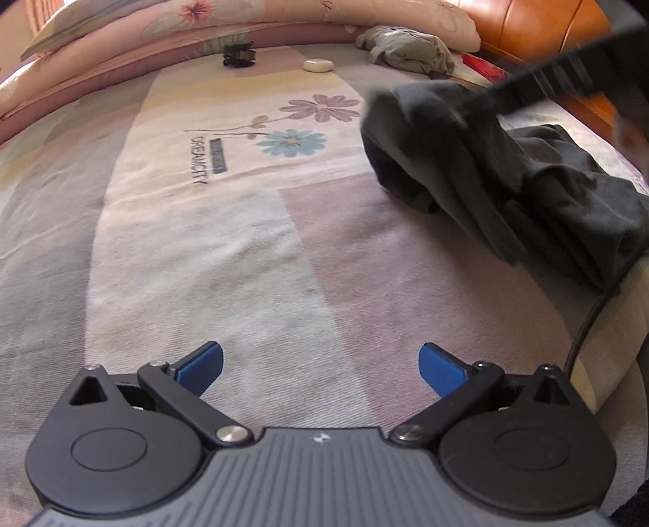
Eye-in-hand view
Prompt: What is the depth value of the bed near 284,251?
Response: 21.3 centimeters.

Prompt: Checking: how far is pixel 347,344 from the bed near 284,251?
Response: 8.0 centimeters.

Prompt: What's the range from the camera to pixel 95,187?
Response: 25.9 centimeters.

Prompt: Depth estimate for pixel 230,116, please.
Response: 35.3 centimeters.

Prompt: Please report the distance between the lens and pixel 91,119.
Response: 39.3 centimeters.

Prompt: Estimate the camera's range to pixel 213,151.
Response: 29.5 centimeters.

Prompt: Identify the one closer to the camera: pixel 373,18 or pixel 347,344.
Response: Pixel 347,344.

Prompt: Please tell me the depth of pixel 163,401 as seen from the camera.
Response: 7.4 centimeters.

